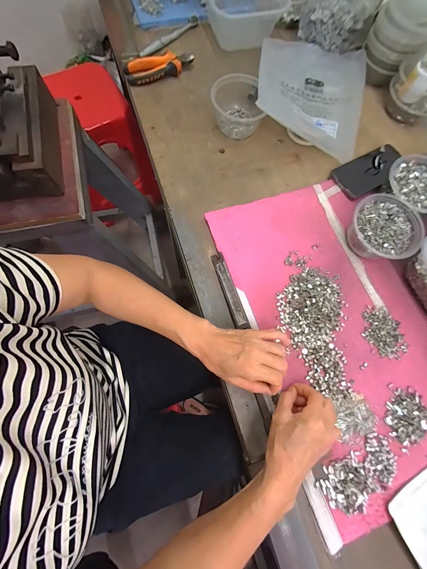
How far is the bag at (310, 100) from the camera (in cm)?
49.4
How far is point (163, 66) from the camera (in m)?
0.518
